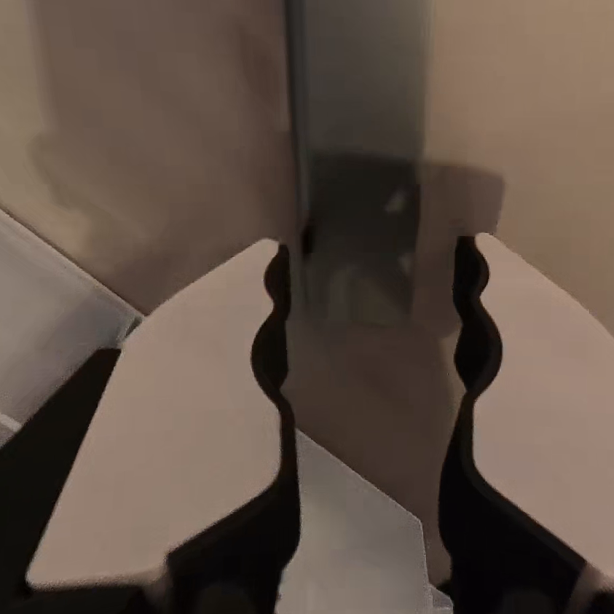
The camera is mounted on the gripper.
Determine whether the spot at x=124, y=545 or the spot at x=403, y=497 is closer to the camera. the spot at x=124, y=545
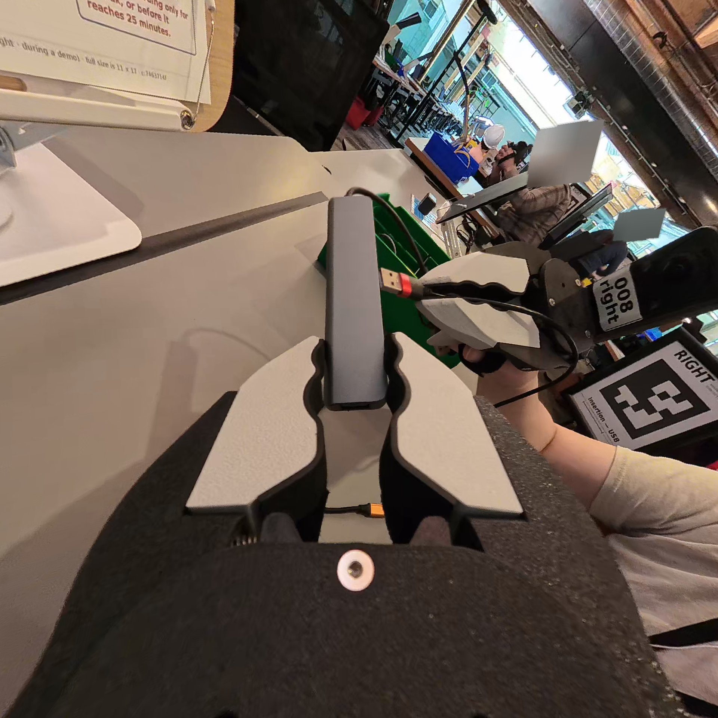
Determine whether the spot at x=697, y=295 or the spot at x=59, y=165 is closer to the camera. the spot at x=697, y=295
